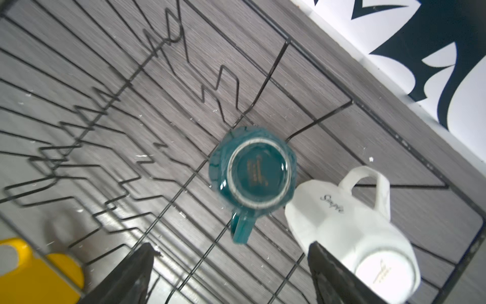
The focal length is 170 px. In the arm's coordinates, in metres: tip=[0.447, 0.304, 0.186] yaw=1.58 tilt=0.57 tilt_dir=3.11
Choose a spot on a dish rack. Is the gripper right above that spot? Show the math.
Dish rack: pixel (191, 278)
Spot straight below the gripper: (227, 201)
Offset right in the picture: about -0.052 m
Offset up in the picture: about -0.103 m
Picture right, in the arm's axes = (cos(yaw), sin(yaw)) = (cos(1.58), sin(1.58)) = (-0.009, 1.000)
Picture up, in the arm's axes = (-sin(yaw), cos(yaw)) = (-1.000, -0.009)
Move = offset right * picture right + offset up * picture up = -0.052 * (-0.009, 1.000) + (-0.103) * (-1.000, -0.009) = (0.103, -0.051) m
Goal = tip + move = (0.447, 0.304) + (0.103, -0.051) = (0.550, 0.253) m
Distance to move = sqrt(0.103^2 + (-0.051)^2) = 0.115 m
Lined up (within 0.02 m)? 0.115 >= 0.02, so no
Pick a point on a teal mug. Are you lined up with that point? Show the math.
Teal mug: pixel (252, 160)
Spot straight below the gripper: (227, 201)
Offset right in the picture: about 0.016 m
Offset up in the picture: about 0.048 m
Picture right, in the arm's axes = (cos(yaw), sin(yaw)) = (cos(1.58), sin(1.58)) = (-0.009, 1.000)
Picture up, in the arm's axes = (-sin(yaw), cos(yaw)) = (-1.000, -0.009)
Move = offset right * picture right + offset up * picture up = 0.016 * (-0.009, 1.000) + 0.048 * (-1.000, -0.009) = (-0.048, 0.016) m
Goal = tip + move = (0.447, 0.304) + (-0.048, 0.016) = (0.399, 0.320) m
Distance to move = sqrt((-0.048)^2 + 0.016^2) = 0.051 m
Lined up (within 0.02 m)? 0.051 >= 0.02, so no
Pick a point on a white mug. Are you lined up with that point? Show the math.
White mug: pixel (328, 216)
Spot straight below the gripper: (227, 201)
Offset right in the picture: about 0.091 m
Offset up in the picture: about 0.002 m
Picture right, in the arm's axes = (cos(yaw), sin(yaw)) = (cos(1.58), sin(1.58)) = (-0.009, 1.000)
Picture up, in the arm's axes = (-sin(yaw), cos(yaw)) = (-1.000, -0.009)
Move = offset right * picture right + offset up * picture up = 0.091 * (-0.009, 1.000) + 0.002 * (-1.000, -0.009) = (-0.003, 0.091) m
Goal = tip + move = (0.447, 0.304) + (-0.003, 0.091) = (0.444, 0.395) m
Distance to move = sqrt((-0.003)^2 + 0.091^2) = 0.091 m
Lined up (within 0.02 m)? 0.091 >= 0.02, so no
